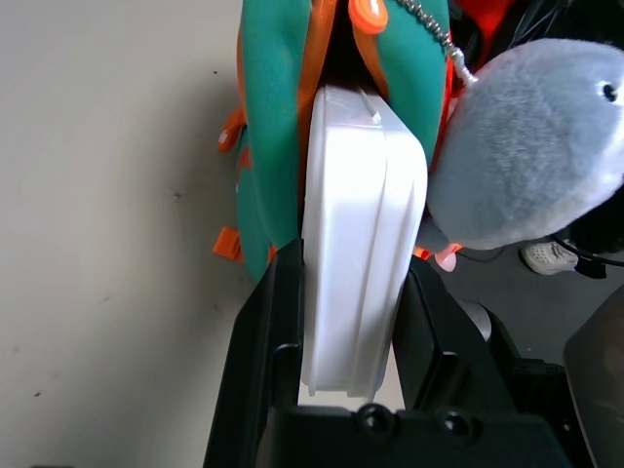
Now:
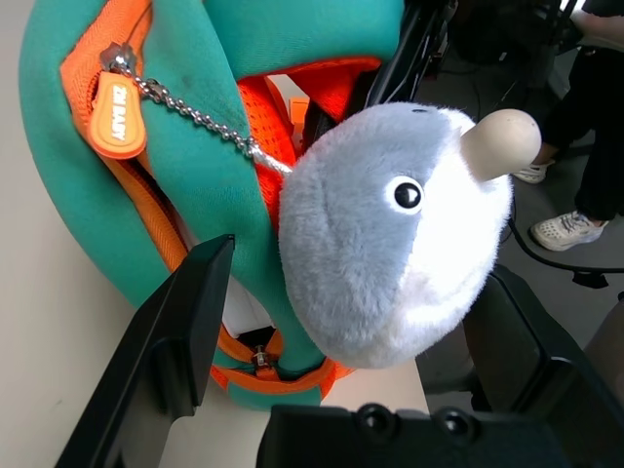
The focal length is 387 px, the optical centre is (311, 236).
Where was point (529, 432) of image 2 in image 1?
on the gripper
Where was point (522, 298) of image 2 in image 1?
on the gripper
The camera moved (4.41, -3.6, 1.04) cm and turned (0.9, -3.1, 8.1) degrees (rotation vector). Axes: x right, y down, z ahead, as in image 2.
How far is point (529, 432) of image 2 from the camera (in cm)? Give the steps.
Same point in image 1: it moves with the camera, so can't triangulate
Depth by eye ≈ 5.9 cm
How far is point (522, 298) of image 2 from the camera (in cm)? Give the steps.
Same point in image 1: it moves with the camera, so can't triangulate
Depth by eye ≈ 9.4 cm
